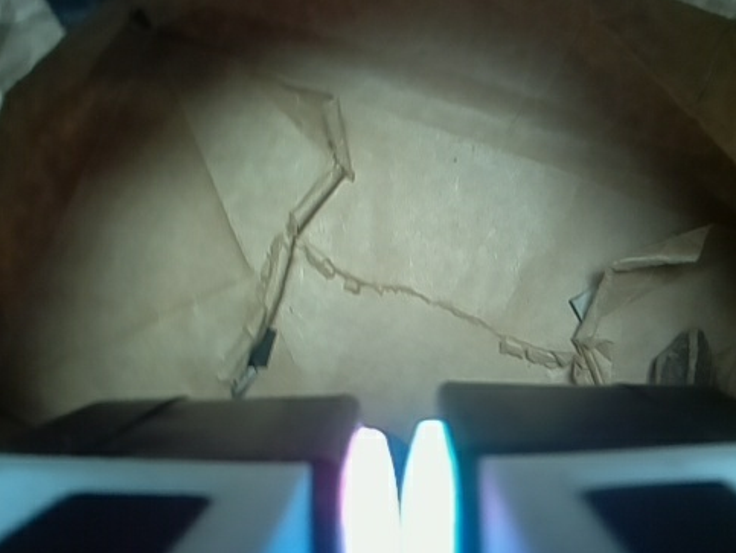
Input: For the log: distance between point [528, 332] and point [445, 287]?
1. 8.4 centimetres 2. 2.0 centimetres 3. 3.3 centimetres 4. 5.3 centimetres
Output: 3. 3.3 centimetres
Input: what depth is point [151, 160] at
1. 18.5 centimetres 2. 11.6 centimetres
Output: 1. 18.5 centimetres
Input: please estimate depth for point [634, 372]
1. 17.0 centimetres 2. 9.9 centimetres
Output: 1. 17.0 centimetres
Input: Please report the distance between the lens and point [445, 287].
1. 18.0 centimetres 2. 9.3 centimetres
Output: 1. 18.0 centimetres
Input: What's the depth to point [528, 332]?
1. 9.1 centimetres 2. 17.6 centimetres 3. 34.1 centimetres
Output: 2. 17.6 centimetres
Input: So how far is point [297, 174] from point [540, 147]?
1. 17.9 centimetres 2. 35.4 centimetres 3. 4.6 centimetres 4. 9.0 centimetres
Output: 4. 9.0 centimetres
